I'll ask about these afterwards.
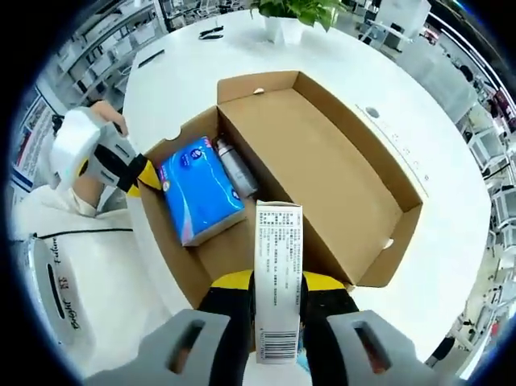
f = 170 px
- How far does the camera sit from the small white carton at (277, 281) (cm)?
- 9.1 cm
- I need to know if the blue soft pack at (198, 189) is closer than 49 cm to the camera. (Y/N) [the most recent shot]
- Y
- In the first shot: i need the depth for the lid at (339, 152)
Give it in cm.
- 22.2 cm
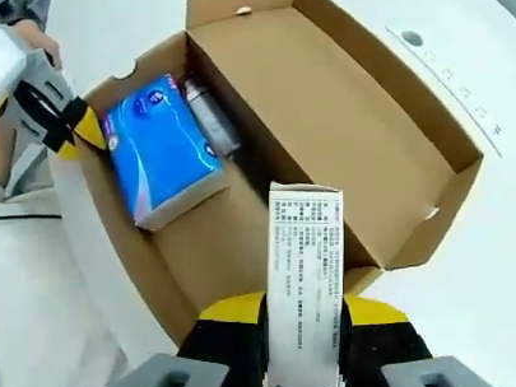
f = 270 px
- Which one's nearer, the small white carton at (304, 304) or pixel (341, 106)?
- the small white carton at (304, 304)
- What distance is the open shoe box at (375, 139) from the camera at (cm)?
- 22.4 cm
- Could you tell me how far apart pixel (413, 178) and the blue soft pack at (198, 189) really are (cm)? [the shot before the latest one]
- 42.5 cm
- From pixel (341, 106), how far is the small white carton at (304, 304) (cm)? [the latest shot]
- 19.4 cm
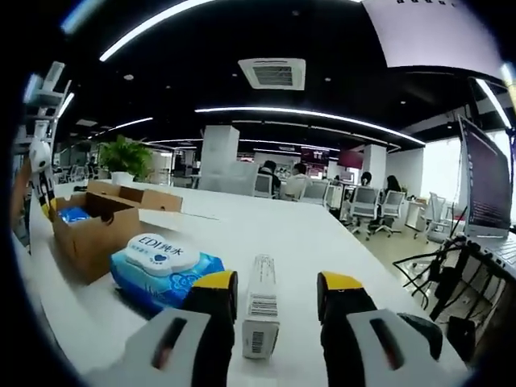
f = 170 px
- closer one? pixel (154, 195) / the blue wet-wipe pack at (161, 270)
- the blue wet-wipe pack at (161, 270)
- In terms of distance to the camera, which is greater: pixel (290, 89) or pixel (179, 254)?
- pixel (290, 89)
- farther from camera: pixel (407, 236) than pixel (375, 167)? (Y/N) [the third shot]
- N
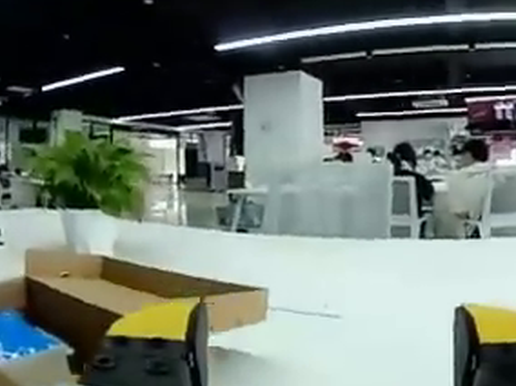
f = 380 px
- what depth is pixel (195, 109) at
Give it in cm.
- 500.7 cm
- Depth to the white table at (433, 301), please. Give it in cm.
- 58.3 cm
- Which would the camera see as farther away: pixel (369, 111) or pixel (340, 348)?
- pixel (369, 111)
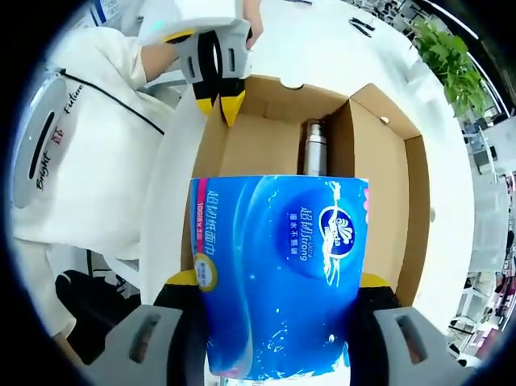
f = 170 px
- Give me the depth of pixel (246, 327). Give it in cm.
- 6.1 cm
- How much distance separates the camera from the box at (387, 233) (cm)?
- 18.1 cm
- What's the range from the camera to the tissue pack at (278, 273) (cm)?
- 6.5 cm
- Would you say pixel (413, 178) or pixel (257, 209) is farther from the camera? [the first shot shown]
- pixel (413, 178)
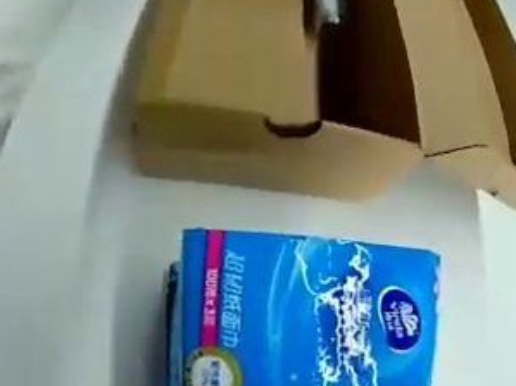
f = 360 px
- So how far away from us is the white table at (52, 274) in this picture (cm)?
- 20.6 cm
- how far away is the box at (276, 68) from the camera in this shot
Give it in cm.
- 30.0 cm
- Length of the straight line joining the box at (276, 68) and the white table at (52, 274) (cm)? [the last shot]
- 23.5 cm
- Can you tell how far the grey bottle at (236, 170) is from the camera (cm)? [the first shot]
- 24.8 cm
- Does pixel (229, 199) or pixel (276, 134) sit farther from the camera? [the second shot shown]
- pixel (229, 199)
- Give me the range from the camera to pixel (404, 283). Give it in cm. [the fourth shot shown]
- 69.7 cm
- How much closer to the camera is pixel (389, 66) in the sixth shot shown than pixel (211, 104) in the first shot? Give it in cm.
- 10.1 cm
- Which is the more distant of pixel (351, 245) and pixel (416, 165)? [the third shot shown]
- pixel (416, 165)
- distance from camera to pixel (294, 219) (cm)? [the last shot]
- 25.6 cm
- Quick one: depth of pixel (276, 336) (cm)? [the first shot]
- 8.2 cm
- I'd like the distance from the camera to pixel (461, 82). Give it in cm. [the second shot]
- 32.0 cm
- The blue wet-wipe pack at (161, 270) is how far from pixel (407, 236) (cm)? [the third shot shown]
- 419.7 cm
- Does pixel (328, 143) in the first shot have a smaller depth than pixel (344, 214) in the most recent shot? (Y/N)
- Y
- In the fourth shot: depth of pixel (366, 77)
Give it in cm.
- 472.6 cm
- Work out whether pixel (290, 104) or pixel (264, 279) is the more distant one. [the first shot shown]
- pixel (290, 104)
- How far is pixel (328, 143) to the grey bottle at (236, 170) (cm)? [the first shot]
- 14.0 cm
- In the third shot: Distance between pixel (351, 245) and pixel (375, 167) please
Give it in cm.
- 577.5 cm
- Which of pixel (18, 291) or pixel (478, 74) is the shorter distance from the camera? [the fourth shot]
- pixel (18, 291)
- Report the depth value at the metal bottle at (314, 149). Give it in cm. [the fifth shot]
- 22.6 cm
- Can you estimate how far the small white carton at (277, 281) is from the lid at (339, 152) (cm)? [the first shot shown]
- 19.5 cm
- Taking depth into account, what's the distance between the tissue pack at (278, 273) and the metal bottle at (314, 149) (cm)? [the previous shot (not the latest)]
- 19.7 cm
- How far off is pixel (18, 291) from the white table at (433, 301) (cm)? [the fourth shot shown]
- 63.3 cm
